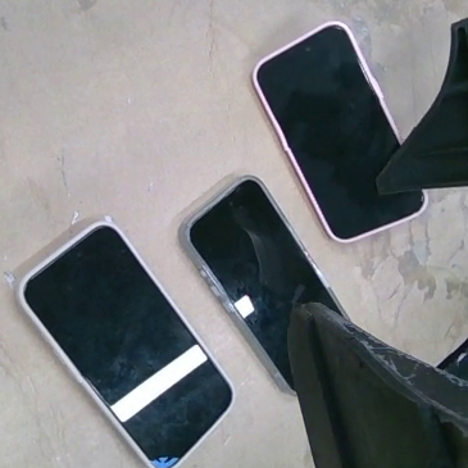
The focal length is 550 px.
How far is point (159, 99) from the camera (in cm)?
37.7
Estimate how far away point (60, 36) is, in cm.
35.2
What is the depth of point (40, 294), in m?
0.315
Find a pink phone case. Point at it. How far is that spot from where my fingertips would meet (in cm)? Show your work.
Where the fingertips would meet: at (142, 316), depth ≈ 14.8 cm
Pink phone case: at (331, 130), depth ≈ 42.8 cm
Ahead = object depth - fingertip depth = 42.8 - 14.8 = 28.0 cm
Right of the fingertips ≈ 13.2 cm
Down from the fingertips ≈ -9.7 cm
Distance = √(ahead² + right² + down²) = √(28.0² + 13.2² + (-9.7)²) = 32.4 cm
